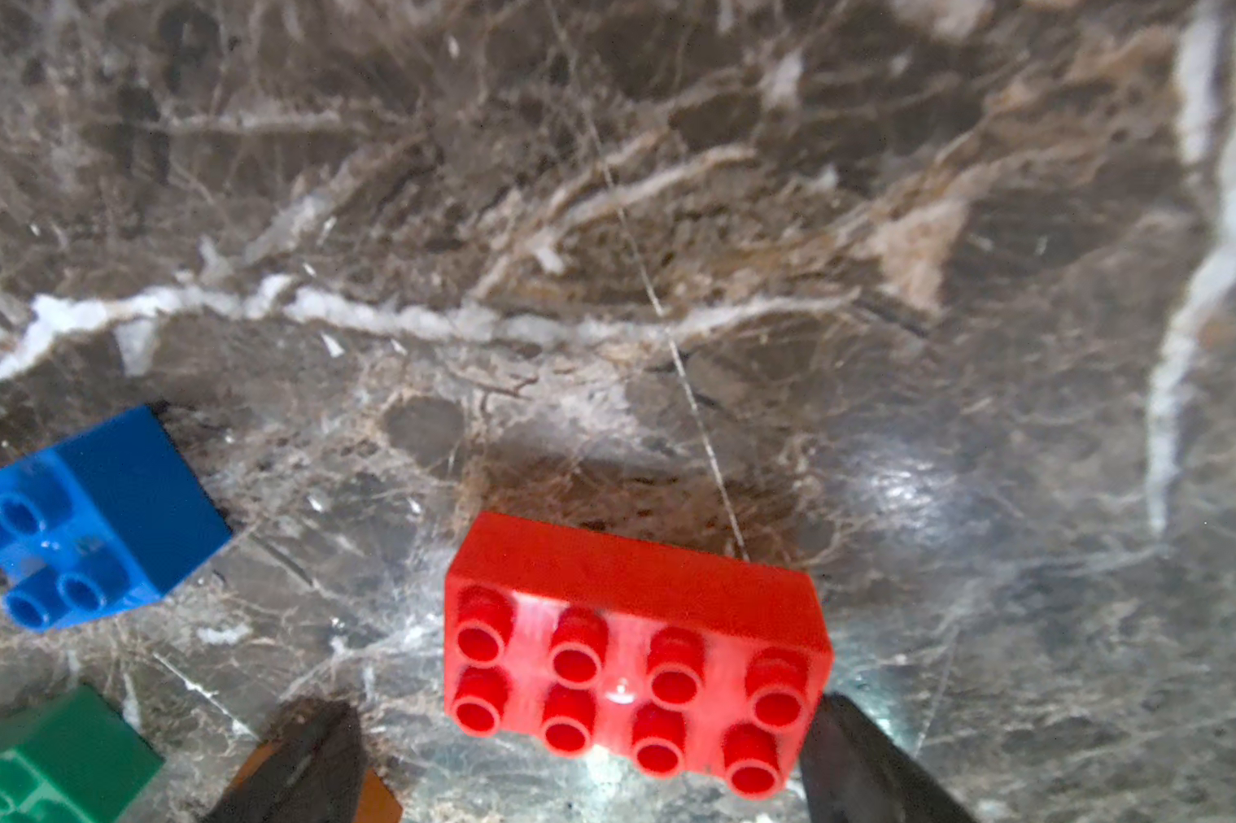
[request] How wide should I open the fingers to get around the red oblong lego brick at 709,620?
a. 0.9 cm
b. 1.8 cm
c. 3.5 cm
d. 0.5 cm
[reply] c.
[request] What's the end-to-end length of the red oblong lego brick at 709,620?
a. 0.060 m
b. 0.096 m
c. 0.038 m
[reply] a.
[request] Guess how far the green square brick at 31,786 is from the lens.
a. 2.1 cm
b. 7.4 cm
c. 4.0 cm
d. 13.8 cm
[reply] d.
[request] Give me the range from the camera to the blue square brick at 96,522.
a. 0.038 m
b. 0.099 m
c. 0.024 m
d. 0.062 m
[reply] b.
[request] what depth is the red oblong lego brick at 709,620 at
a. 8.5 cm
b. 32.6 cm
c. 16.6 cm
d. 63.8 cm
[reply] a.
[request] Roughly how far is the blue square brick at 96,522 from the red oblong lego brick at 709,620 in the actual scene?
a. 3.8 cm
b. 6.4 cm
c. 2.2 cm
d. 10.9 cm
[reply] d.
